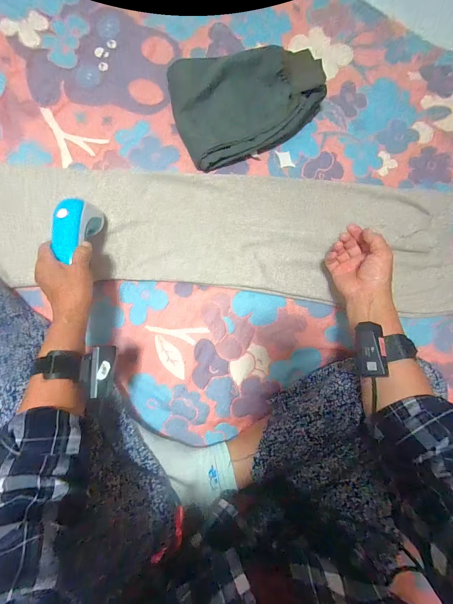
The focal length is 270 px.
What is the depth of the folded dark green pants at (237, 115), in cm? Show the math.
Edge pixels: (174, 119), (326, 91)
True size ≈ 31.4 cm
Size in the image = √((326 - 174)² + (119 - 91)²) = 155 px
Depth = focal length · true size / size in the image = 270 · 31.4 / 155 = 54.7 cm
